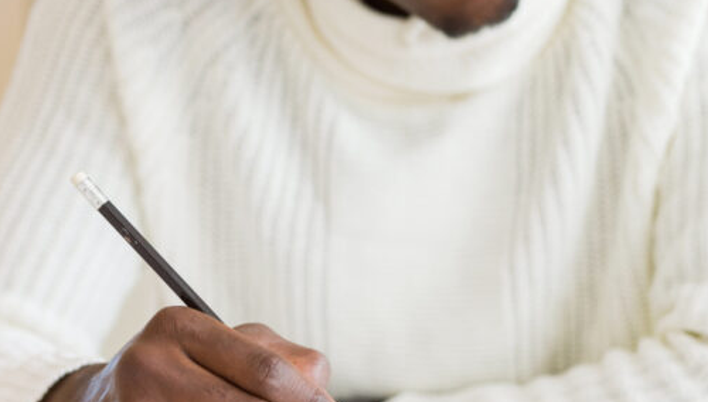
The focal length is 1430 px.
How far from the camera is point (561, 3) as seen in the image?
4.40 feet

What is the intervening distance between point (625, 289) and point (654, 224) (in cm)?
6

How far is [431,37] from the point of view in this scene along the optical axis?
1.33 metres

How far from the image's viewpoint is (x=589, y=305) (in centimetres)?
134

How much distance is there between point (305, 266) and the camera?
4.44ft

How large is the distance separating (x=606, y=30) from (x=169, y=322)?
0.64 meters

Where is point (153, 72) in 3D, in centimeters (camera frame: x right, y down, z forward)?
(-19, -12, 136)

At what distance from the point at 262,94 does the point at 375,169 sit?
138 millimetres

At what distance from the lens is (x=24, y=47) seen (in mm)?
1404

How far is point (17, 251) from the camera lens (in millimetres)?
1218

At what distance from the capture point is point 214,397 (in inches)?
31.6

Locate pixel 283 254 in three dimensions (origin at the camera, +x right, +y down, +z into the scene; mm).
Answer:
(-67, 50, 1357)

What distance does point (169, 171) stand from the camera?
1.37 m

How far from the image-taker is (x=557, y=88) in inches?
53.1

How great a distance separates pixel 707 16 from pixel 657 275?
0.24 meters

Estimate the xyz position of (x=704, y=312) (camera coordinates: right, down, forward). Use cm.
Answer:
(27, 9, 113)

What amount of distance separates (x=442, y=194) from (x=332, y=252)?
118mm

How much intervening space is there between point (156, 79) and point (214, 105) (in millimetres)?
66
